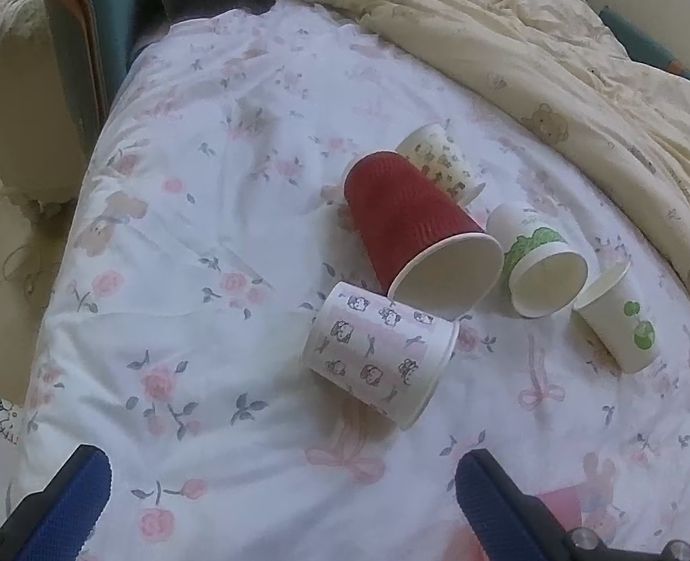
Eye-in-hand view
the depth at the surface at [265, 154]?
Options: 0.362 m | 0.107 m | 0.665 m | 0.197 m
0.362 m
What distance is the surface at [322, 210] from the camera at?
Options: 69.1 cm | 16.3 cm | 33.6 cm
33.6 cm
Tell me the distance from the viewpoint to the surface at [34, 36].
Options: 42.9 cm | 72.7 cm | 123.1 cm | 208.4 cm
42.9 cm
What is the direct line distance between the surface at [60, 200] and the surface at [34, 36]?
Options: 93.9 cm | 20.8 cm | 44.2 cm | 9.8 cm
44.2 cm
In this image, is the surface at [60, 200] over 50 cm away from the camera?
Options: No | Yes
Yes
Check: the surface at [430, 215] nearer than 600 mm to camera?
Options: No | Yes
Yes
